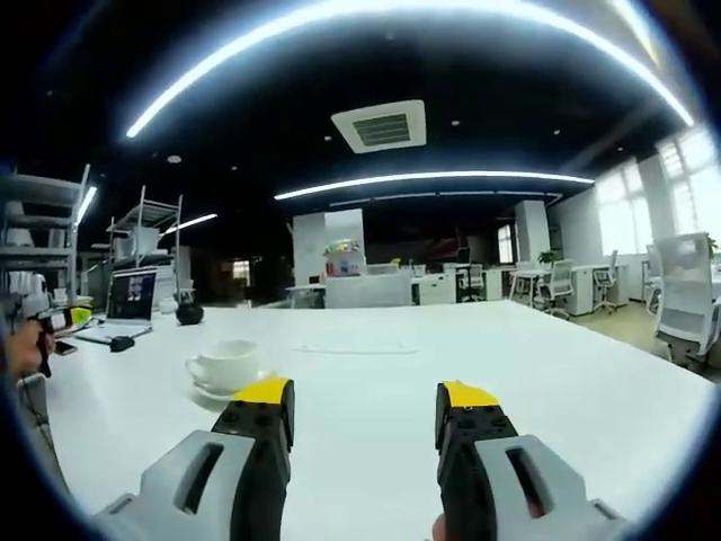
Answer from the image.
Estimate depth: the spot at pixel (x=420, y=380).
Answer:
34.2 centimetres
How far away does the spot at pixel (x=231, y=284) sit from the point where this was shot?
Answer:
483.2 centimetres
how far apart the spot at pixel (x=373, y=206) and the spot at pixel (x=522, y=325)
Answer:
490.9 centimetres
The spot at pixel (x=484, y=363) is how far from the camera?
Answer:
36.2 centimetres
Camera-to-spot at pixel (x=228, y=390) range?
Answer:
26.6 centimetres
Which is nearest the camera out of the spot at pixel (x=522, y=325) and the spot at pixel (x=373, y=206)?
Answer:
the spot at pixel (x=522, y=325)
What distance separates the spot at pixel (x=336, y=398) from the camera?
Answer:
30.2 centimetres
